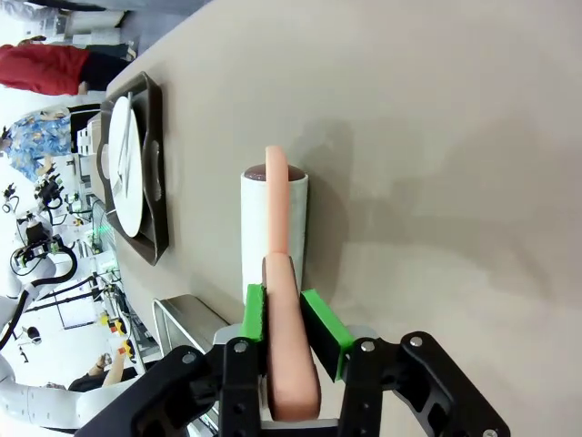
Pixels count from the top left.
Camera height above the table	168 millimetres
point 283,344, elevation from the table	103 millimetres
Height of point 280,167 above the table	53 millimetres
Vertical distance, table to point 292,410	116 millimetres
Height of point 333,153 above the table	0 millimetres
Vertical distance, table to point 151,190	21 millimetres
